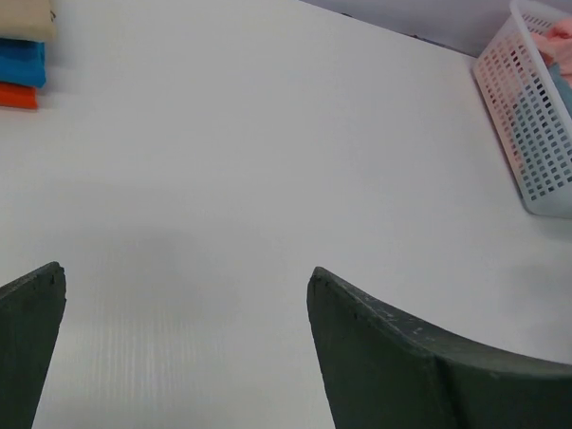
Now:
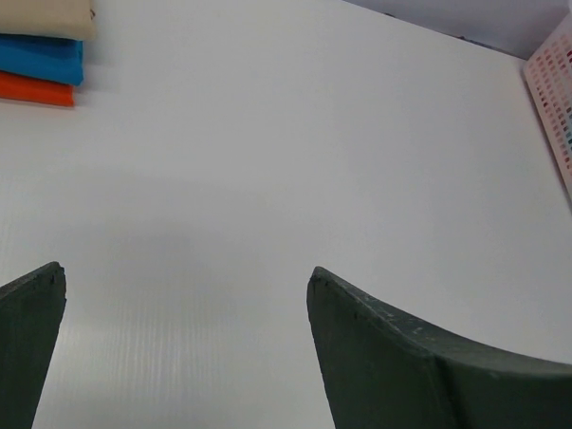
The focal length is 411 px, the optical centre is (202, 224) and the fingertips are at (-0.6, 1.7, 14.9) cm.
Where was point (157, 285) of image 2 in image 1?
[136, 286]
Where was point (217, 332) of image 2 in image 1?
[199, 331]
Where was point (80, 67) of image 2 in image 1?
[42, 69]
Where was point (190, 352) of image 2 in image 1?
[173, 351]
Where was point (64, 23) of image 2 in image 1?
[23, 24]
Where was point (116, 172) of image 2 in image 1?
[83, 174]
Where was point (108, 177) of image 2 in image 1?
[76, 180]
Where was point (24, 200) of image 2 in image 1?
out of view
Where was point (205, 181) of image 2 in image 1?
[175, 183]
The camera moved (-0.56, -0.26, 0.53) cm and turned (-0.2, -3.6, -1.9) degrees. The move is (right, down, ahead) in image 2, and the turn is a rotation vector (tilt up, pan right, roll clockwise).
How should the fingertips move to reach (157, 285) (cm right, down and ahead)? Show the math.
Match in image 1: (136, 286)
Lens distortion: small
Corrected for the turn = (136, 286) rotated by (0.2, 3.6, 1.9) degrees = (160, 282)
Shift in x = 160 − 157 = 3 px, too small to triangulate
Depth ≈ 34.0 cm
Right of the camera = (x − centre x) × depth / focal length = (157 − 202) × 34.0 / 411 = -3.7 cm
Down from the camera = (y − centre y) × depth / focal length = (285 − 224) × 34.0 / 411 = 5.0 cm
Offset = (right, down, depth) − fingertips = (-3.7, 5.0, 34.0) − (-0.6, 1.7, 14.9) = (-3.1, 3.3, 19.1) cm
Between the fingers? no
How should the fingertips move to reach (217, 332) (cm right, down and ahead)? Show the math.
Match in image 1: (199, 331)
Lens distortion: small
Corrected for the turn = (199, 331) rotated by (0.2, 3.6, 1.9) degrees = (221, 330)
Shift in x = 221 − 217 = 4 px, too small to triangulate
Depth ≈ 34.1 cm
Right of the camera = (x − centre x) × depth / focal length = (217 − 202) × 34.1 / 411 = 1.2 cm
Down from the camera = (y − centre y) × depth / focal length = (332 − 224) × 34.1 / 411 = 9.0 cm
Offset = (right, down, depth) − fingertips = (1.2, 9.0, 34.1) − (-0.6, 1.7, 14.9) = (1.8, 7.3, 19.2) cm
Between the fingers? no
